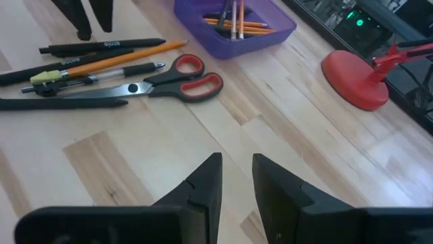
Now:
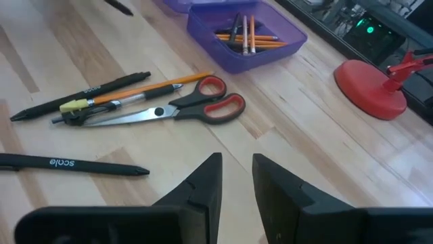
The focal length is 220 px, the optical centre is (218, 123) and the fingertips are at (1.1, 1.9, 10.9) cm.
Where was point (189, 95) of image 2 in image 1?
[165, 72]
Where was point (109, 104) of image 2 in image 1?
[86, 78]
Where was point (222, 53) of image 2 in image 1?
[210, 38]
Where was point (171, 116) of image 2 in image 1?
[145, 93]
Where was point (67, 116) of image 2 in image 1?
[40, 87]
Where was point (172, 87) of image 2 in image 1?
[154, 66]
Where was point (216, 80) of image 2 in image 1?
[194, 58]
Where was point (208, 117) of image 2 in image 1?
[185, 95]
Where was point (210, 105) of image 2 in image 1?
[187, 83]
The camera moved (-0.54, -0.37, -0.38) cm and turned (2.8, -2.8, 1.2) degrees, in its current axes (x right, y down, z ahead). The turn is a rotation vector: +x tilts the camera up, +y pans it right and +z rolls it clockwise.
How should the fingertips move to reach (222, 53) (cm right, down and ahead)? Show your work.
Same point in image 1: (210, 38)
Lens distortion: small
With the camera's turn undone = (210, 38) rotated by (-2.8, 2.8, -1.2) degrees = (219, 50)
Shift in x = 219 − 222 = -3 px, too small to triangulate
Estimated depth ≈ 33.0 cm
Right of the camera = (x − centre x) × depth / focal length = (222 − 218) × 33.0 / 220 = 0.6 cm
Down from the camera = (y − centre y) × depth / focal length = (53 − 123) × 33.0 / 220 = -10.5 cm
Offset = (right, down, depth) − fingertips = (0.6, -10.5, 33.0) − (1.1, 1.9, 10.9) = (-0.5, -12.4, 22.1) cm
Would closing now pinch that exact spot? no
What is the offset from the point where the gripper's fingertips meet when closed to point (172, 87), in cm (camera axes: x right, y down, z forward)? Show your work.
Same point in image 1: (154, 66)
Lens distortion: small
With the camera's turn undone = (154, 66) rotated by (-2.8, 2.8, -1.2) degrees = (165, 79)
Shift in y = 79 − 87 = -8 px, too small to triangulate
Estimated depth ≈ 28.0 cm
Right of the camera = (x − centre x) × depth / focal length = (172 − 218) × 28.0 / 220 = -5.9 cm
Down from the camera = (y − centre y) × depth / focal length = (87 − 123) × 28.0 / 220 = -4.6 cm
Offset = (right, down, depth) − fingertips = (-5.9, -4.6, 28.0) − (1.1, 1.9, 10.9) = (-7.0, -6.5, 17.1) cm
Would closing now pinch that exact spot? no
